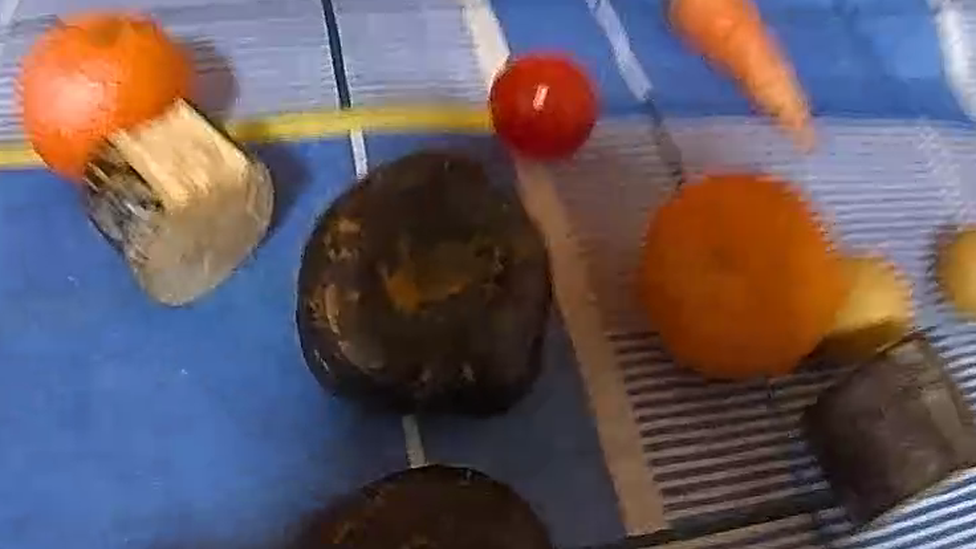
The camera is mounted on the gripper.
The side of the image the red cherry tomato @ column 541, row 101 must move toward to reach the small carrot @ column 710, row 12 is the right.
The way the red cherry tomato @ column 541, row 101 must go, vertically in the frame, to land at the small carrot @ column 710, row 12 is up.
